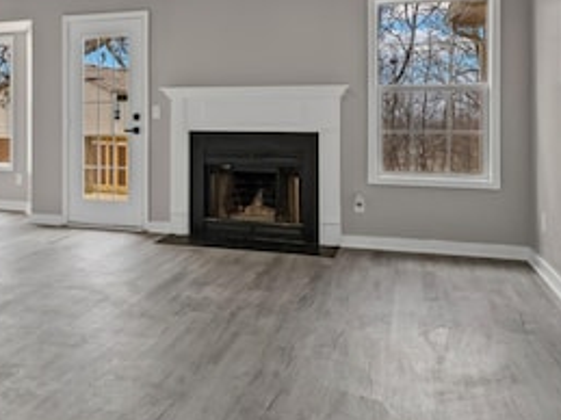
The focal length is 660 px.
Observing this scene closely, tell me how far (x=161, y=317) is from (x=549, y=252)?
8.99 ft

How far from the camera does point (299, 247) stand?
5.67 m

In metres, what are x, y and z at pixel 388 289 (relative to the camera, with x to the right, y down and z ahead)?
(0.66, 0.48, 4.50)

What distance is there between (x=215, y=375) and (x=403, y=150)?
341cm

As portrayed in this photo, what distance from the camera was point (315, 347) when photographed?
3296 mm

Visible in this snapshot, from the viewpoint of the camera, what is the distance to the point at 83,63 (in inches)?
249

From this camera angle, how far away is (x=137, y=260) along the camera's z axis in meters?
4.99

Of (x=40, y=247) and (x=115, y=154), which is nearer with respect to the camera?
(x=40, y=247)

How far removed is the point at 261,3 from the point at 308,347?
11.6ft

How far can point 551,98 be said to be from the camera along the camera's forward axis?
465 cm

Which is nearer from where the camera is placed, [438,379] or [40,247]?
[438,379]

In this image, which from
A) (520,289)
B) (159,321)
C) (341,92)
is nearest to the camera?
(159,321)

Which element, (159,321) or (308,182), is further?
(308,182)

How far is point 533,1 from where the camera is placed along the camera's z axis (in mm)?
5235

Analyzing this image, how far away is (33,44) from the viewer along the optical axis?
6.39 meters

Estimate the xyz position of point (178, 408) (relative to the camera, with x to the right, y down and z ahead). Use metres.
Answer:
(-0.39, 0.73, 2.54)

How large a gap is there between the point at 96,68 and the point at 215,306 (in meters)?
3.42

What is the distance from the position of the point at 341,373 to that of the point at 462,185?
9.87ft

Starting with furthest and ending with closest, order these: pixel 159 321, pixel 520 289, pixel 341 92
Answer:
pixel 341 92 > pixel 520 289 > pixel 159 321

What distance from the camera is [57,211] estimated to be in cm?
653

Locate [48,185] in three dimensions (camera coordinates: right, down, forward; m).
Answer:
(-2.38, -0.25, 6.53)

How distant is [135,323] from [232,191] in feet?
8.77

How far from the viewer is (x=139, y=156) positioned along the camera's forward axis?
6271 mm
